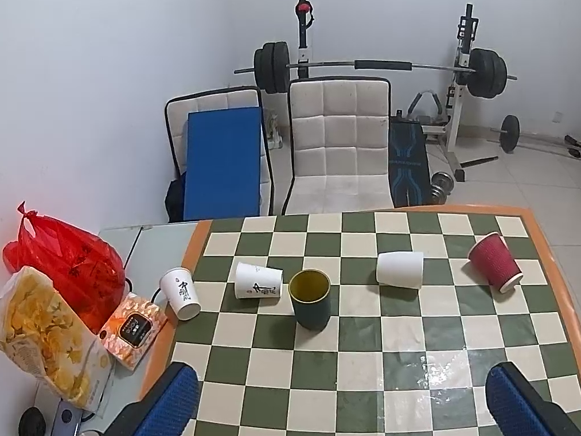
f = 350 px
To find the red cup at (488, 256) in a copy of this photo rotated 180 degrees, should you look on the left or right? Return JSON. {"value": "left"}
If this photo were mirrored left-to-right, would the green cup at (310, 287) appear on the left or right of the red cup at (488, 256)? Return JSON. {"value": "right"}
